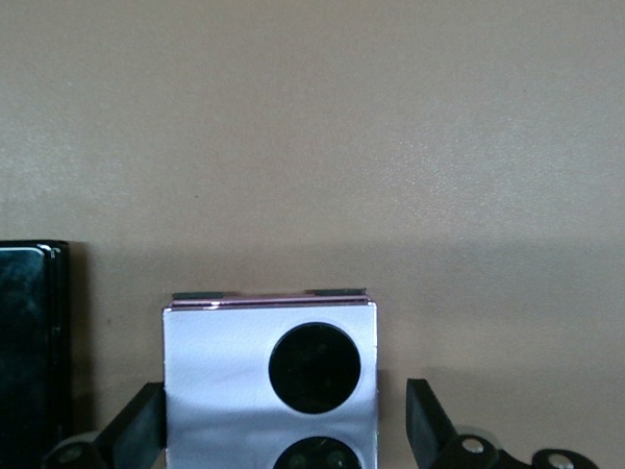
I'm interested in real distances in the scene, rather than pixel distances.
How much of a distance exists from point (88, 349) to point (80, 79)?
0.099 meters

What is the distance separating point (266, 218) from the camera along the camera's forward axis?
15.3 centimetres

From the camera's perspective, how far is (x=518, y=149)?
163 millimetres

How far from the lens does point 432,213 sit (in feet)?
0.523

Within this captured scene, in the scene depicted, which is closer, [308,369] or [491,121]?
[308,369]

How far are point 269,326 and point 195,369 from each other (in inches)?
1.13

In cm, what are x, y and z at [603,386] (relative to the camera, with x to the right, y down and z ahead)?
(12.2, 6.4, 16.7)

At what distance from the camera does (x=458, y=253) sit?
6.33 inches

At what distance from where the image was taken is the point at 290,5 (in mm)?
153

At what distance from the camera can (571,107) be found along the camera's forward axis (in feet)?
0.540

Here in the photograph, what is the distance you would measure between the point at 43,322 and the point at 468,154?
16.7cm

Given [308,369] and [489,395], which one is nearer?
[308,369]

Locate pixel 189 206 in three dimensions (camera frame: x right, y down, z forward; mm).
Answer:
(-46, -10, 151)

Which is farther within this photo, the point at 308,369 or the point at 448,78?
the point at 448,78

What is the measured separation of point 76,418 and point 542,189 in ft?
0.662

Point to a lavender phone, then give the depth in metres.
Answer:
[270,383], 0.136 metres

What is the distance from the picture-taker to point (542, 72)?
0.163m

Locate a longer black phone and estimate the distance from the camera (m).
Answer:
(19,358), 0.135 m

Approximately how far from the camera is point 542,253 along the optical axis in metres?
0.164
